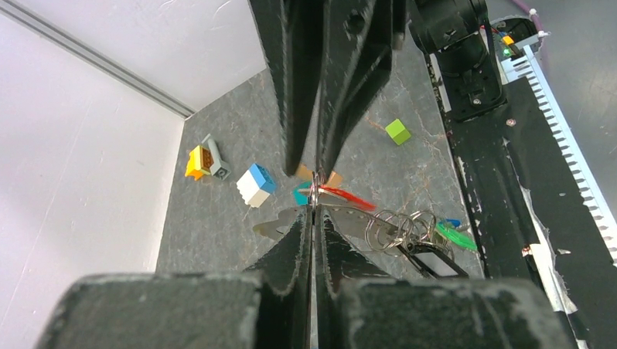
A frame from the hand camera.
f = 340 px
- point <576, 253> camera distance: 332 millimetres.
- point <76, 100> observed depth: 794 millimetres.
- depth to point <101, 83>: 855 millimetres.
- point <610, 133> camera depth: 351 millimetres.
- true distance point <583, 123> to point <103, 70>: 997 millimetres.
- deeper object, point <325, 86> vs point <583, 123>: Point <583, 123>.
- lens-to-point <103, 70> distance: 864 millimetres.
